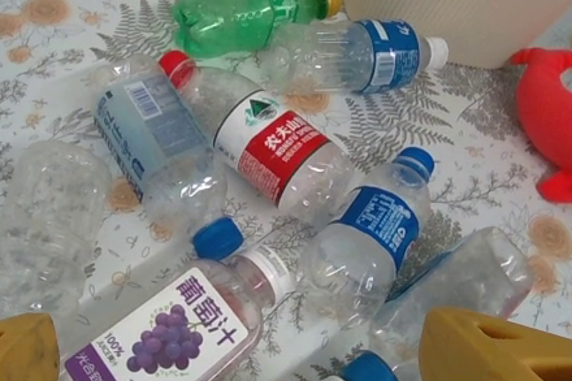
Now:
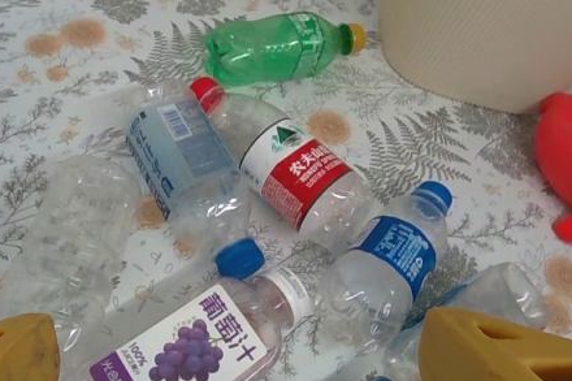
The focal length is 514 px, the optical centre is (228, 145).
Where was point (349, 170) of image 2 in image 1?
[326, 142]
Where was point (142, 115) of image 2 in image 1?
[108, 94]
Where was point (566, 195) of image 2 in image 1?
[549, 154]
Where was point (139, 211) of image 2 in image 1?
[112, 195]
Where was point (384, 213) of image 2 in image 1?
[364, 184]
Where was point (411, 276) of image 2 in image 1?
[394, 247]
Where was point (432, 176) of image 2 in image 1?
[413, 141]
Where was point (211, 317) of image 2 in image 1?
[189, 302]
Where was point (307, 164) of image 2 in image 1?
[282, 137]
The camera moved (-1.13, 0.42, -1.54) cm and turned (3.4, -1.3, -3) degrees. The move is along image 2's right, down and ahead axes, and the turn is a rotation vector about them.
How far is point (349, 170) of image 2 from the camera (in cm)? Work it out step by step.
Same point in image 1: (326, 142)
Lens distortion: small
Corrected for the turn = (326, 142) rotated by (-3.4, 1.3, 3) degrees = (338, 178)
Disparity in x = 338 - 349 = -11 px
Pixels from centre = 338 - 228 = 110 px
Depth = (focal length * move right - pixels from centre * move ahead) / disparity = (514 * (-1.13) - 110 * (-1.54)) / (-11) = (-580.82 - (-169.4)) / (-11) = -411.42 / (-11) = 37.4 cm
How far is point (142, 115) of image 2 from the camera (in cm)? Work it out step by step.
Same point in image 1: (108, 94)
Lens distortion: small
Corrected for the turn = (108, 94) rotated by (-3.4, 1.3, 3) degrees = (123, 119)
Disparity in x = 123 - 142 = -19 px
Pixels from centre = 123 - 228 = -105 px
Depth = (focal length * move right - pixels from centre * move ahead) / disparity = (514 * (-1.13) - (-105) * (-1.54)) / (-19) = (-580.82 - 161.7) / (-19) = -742.52 / (-19) = 39.1 cm
